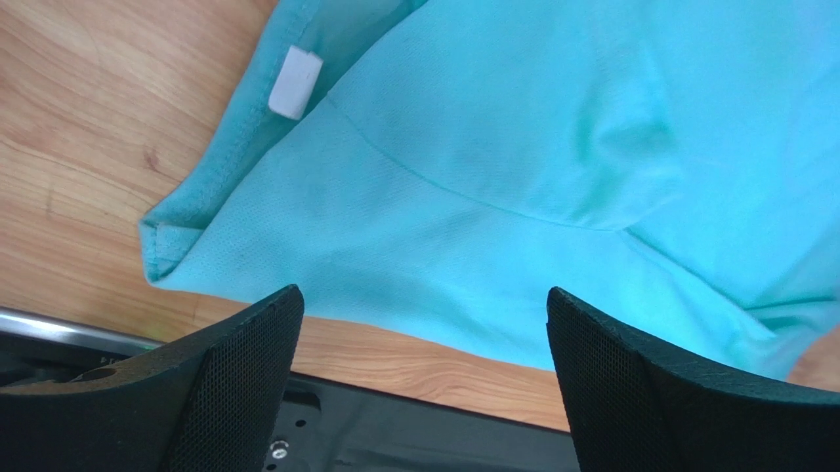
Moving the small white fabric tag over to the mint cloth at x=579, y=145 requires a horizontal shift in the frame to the right.
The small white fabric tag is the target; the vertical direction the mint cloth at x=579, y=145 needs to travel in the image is up.
